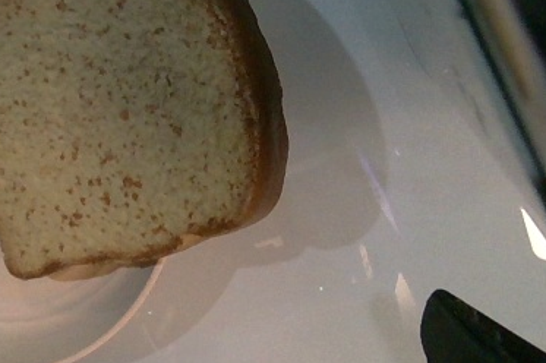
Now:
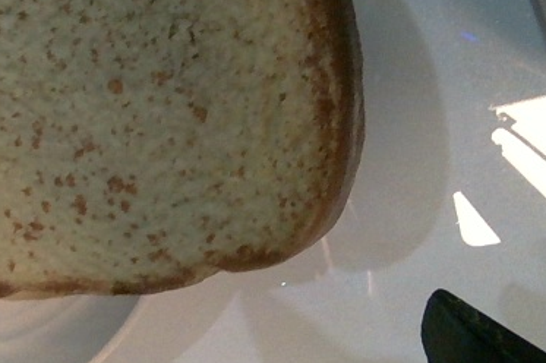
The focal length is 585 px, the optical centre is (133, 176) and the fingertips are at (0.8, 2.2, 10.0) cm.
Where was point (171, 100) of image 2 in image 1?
[159, 122]
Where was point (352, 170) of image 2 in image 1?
[278, 163]
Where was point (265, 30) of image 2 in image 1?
[211, 75]
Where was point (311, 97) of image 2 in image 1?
[241, 117]
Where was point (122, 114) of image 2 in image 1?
[129, 134]
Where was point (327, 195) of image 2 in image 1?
[258, 180]
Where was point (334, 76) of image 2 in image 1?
[253, 103]
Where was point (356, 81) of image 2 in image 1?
[273, 105]
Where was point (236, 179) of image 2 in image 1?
[202, 173]
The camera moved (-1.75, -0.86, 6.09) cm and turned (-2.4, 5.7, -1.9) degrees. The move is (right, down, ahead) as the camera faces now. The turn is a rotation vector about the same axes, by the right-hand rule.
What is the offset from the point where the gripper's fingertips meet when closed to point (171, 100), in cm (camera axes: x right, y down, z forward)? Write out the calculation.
Same point in image 1: (159, 122)
Lens distortion: small
With the camera's turn undone = (159, 122) rotated by (2.4, -5.7, 1.9) degrees = (103, 97)
Disparity in x = 103 - 171 = -68 px
Pixels from centre = 103 - 133 = -30 px
Depth = (focal length * move right - pixels from centre * move ahead) / disparity = (585 * (-1.75) - (-30) * 6.09) / (-68) = (-1023.75 - (-182.7)) / (-68) = -841.05 / (-68) = 12.4 cm
Right of the camera = (x - centre x) * depth / focal length = (171 - 133) * 12.4 / 585 = 0.8 cm
Down from the camera = (y - centre y) * depth / focal length = (100 - 176) * 12.4 / 585 = -1.6 cm
Offset = (right, down, depth) - fingertips = (0.8, -1.6, 12.4) - (0.8, 2.2, 10.0) = (0.0, -3.8, 2.4) cm
Would closing now pinch that exact spot? no
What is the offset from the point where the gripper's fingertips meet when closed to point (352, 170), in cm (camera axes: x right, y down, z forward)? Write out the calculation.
Same point in image 1: (278, 163)
Lens distortion: small
With the camera's turn undone = (278, 163) rotated by (2.4, -5.7, 1.9) degrees = (218, 143)
Disparity in x = 218 - 352 = -134 px
Pixels from centre = 218 - 133 = 85 px
Depth = (focal length * move right - pixels from centre * move ahead) / disparity = (585 * (-1.75) - 85 * 6.09) / (-134) = (-1023.75 - 517.65) / (-134) = -1541.4 / (-134) = 11.5 cm
Right of the camera = (x - centre x) * depth / focal length = (352 - 133) * 11.5 / 585 = 4.3 cm
Down from the camera = (y - centre y) * depth / focal length = (170 - 176) * 11.5 / 585 = -0.1 cm
Offset = (right, down, depth) - fingertips = (4.3, -0.1, 11.5) - (0.8, 2.2, 10.0) = (3.5, -2.3, 1.5) cm
Would closing now pinch that exact spot? no
